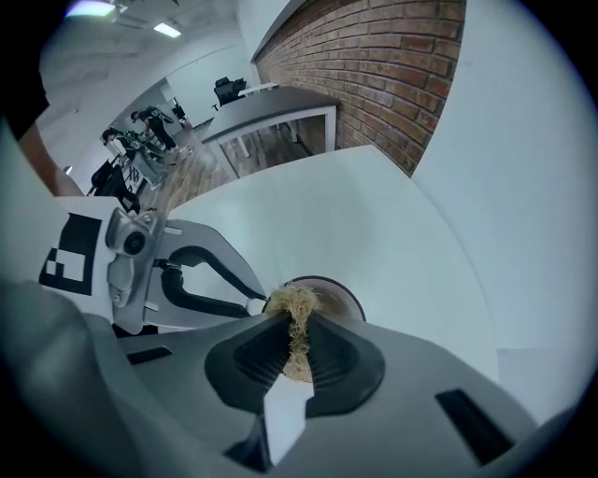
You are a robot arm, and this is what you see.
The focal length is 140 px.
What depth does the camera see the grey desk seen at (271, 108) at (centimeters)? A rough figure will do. 60 centimeters
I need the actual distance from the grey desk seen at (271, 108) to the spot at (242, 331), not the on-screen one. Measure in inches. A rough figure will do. 37 inches
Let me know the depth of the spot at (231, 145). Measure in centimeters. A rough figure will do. 170 centimeters
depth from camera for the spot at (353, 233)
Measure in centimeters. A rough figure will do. 22 centimeters
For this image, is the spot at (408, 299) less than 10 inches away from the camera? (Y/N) Y
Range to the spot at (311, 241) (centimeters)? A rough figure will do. 23 centimeters
